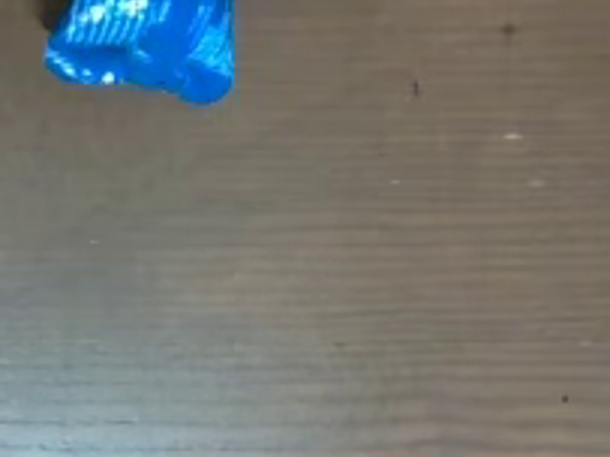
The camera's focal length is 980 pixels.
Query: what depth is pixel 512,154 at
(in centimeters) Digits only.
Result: 34.4
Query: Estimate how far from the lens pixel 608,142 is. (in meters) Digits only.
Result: 0.354
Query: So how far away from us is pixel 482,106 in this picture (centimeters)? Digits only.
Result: 34.0
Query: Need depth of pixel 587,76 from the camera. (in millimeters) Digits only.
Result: 351
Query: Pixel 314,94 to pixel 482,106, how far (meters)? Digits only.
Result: 0.059
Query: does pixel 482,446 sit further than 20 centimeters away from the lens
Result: yes
